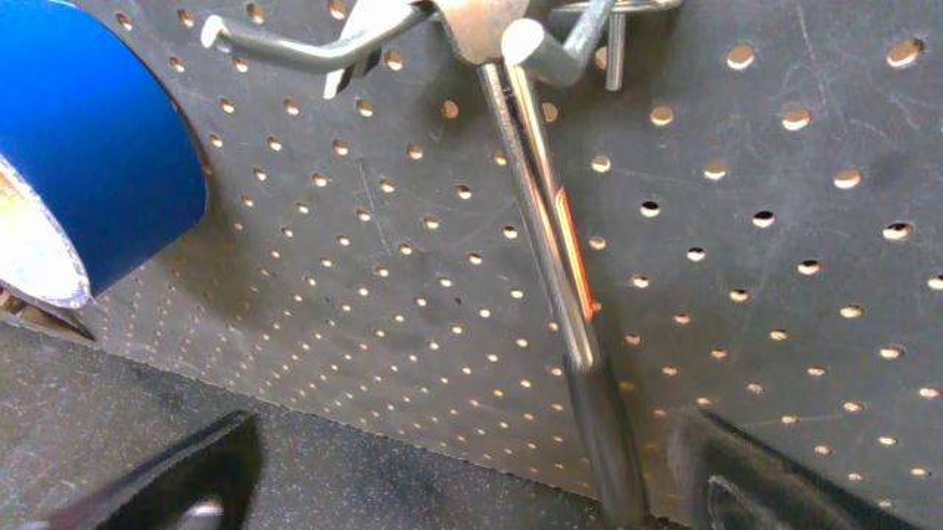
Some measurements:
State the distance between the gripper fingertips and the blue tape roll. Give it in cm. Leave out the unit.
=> 14.2
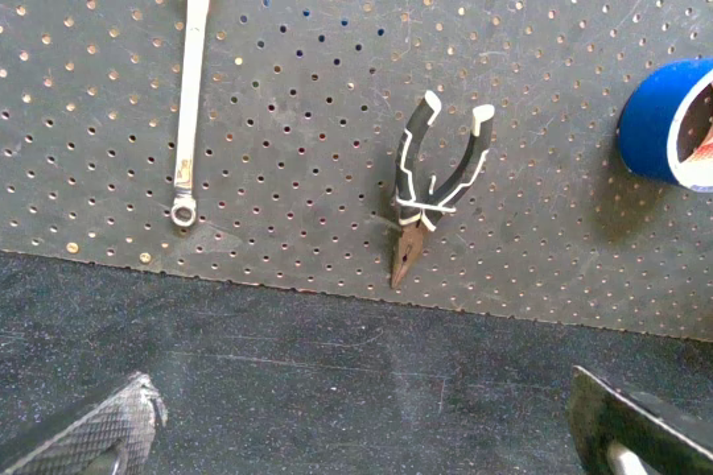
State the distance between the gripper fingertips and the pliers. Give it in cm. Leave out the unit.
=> 24.4
